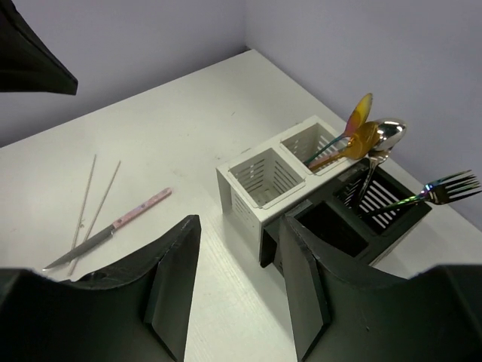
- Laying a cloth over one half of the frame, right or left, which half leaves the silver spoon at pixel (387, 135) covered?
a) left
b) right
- b) right
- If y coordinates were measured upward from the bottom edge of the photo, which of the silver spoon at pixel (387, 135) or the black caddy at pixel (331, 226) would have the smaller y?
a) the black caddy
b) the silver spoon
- a) the black caddy
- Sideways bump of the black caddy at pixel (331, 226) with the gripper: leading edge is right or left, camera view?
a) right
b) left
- a) right
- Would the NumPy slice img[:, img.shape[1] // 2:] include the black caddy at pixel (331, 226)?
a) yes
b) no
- a) yes
